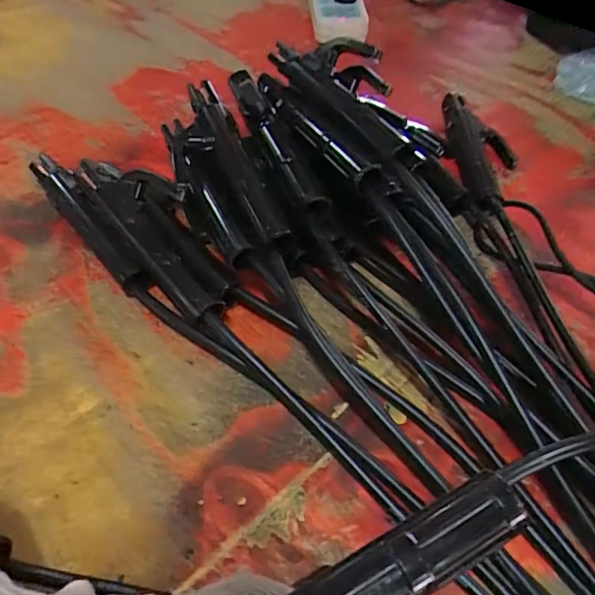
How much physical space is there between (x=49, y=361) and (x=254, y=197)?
0.203m

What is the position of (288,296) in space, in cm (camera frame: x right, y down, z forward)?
(-0.7, -0.1, 40.0)

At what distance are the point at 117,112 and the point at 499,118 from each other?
0.452 metres

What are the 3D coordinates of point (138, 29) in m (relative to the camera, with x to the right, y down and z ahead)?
(-0.228, -0.385, 0.731)

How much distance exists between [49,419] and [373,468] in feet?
0.749

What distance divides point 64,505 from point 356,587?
205mm

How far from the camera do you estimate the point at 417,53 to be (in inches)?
29.64

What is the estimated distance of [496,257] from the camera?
47.3 centimetres

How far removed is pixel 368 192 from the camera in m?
0.412

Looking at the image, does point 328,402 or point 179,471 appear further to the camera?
point 328,402

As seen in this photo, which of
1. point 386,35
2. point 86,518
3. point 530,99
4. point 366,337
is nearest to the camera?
point 86,518

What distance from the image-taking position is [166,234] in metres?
0.412

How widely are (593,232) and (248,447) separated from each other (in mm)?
406

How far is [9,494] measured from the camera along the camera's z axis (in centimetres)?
32.5

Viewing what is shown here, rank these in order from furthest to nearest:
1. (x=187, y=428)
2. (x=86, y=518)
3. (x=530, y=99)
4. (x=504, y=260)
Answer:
(x=530, y=99), (x=504, y=260), (x=187, y=428), (x=86, y=518)

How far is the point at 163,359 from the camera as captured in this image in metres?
0.389

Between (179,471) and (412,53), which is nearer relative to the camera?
(179,471)

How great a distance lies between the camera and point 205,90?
468mm

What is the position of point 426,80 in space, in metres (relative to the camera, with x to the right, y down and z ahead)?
(0.178, -0.298, 0.699)

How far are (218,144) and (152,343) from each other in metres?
0.178

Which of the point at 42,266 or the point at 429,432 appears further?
the point at 42,266

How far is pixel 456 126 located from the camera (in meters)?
0.585

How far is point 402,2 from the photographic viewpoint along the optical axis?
837mm
